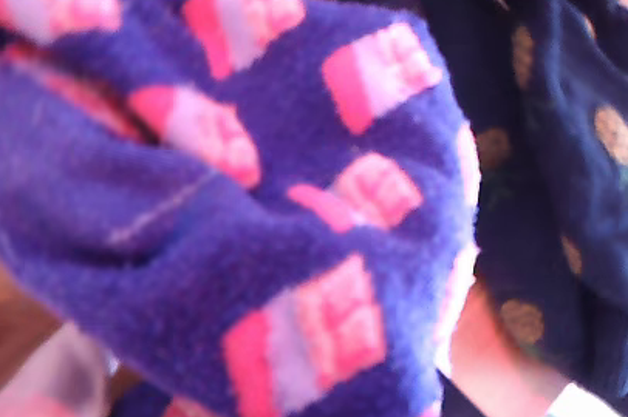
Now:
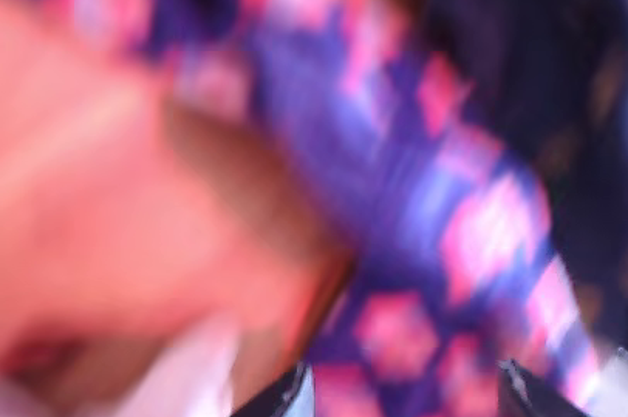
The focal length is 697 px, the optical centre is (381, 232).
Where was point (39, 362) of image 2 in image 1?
out of view
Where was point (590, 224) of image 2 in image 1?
[527, 224]
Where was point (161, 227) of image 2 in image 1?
hidden
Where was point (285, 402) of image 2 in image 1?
on the gripper
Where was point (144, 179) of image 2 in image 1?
hidden
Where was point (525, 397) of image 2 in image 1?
on the gripper
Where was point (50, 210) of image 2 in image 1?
out of view
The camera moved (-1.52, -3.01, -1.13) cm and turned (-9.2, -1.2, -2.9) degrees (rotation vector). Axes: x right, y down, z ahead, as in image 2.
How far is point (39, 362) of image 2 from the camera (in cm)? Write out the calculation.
Match in image 1: out of view, so can't triangulate
Depth by eye ≈ 15.9 cm
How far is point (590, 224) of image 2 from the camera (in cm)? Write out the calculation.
Match in image 1: (527, 224)
Lens distortion: small
Corrected for the turn = (527, 224) rotated by (9.2, 1.2, 2.9) degrees = (548, 119)
Shift in y = 119 - 224 = -105 px
Pixels from centre = 119 - 232 = -113 px
Depth = (focal length · move down - pixels from centre · move ahead) / shift = (697 · (-3.01) - (-113) · (-1.13)) / (-105) = (-2097.97 - 127.69) / (-105) = -2225.66 / (-105) = 21.2 cm
